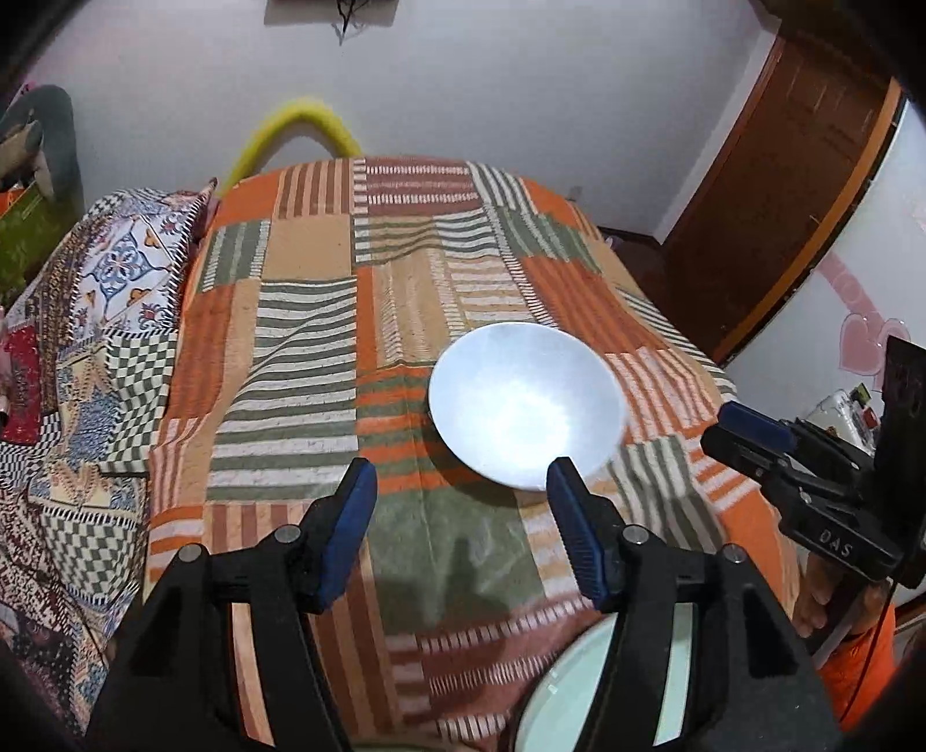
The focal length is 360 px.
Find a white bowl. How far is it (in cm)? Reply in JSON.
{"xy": [528, 401], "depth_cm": 30.3}
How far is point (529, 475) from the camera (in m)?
0.240
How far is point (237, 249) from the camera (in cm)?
39.1
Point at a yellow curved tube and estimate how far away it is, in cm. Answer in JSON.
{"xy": [305, 111], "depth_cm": 85.0}
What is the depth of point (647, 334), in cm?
42.3
